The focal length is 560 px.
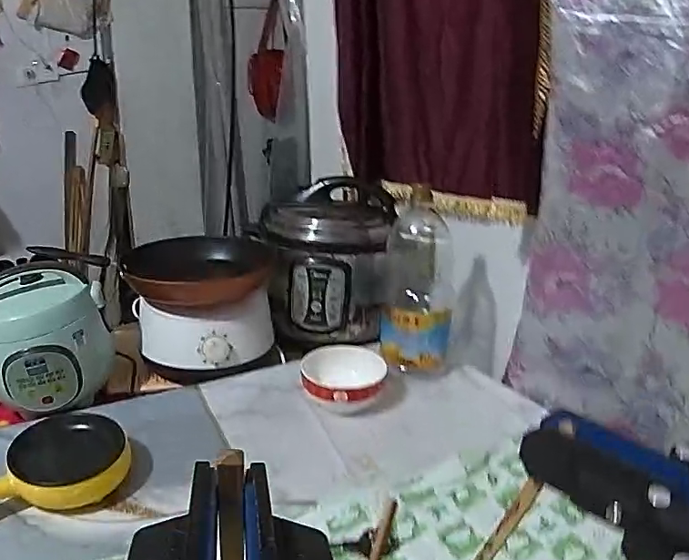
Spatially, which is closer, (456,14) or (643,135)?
(643,135)

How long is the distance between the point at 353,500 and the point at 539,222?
44.6cm

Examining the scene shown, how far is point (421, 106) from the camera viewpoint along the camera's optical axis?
0.979 metres

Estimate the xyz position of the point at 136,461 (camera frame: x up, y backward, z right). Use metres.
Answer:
(-0.223, -0.628, -0.253)

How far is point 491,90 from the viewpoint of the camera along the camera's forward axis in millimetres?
761

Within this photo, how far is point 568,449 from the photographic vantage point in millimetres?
149

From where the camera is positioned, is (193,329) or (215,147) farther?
(215,147)

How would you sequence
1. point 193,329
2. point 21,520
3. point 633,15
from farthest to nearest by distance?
point 193,329 > point 633,15 > point 21,520

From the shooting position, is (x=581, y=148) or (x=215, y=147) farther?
(x=215, y=147)

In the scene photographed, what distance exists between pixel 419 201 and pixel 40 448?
602 mm

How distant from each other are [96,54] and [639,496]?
7.638ft

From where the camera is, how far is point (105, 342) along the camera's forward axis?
77.6cm

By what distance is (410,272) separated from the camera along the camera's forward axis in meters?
0.808

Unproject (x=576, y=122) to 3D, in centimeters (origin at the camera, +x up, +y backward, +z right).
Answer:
(20.4, -66.0, 30.4)

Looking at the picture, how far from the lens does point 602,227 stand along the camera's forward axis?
671 millimetres

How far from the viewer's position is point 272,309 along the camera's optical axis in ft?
3.185

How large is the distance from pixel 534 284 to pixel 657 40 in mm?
384

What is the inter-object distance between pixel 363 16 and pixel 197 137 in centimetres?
131.4

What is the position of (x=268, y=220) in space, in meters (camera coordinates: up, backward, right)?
(0.106, -0.989, -0.134)

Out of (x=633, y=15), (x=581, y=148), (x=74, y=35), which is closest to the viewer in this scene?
(x=633, y=15)

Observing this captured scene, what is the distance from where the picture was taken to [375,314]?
955mm

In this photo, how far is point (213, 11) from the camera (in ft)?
6.275

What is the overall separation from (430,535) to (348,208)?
0.597 metres
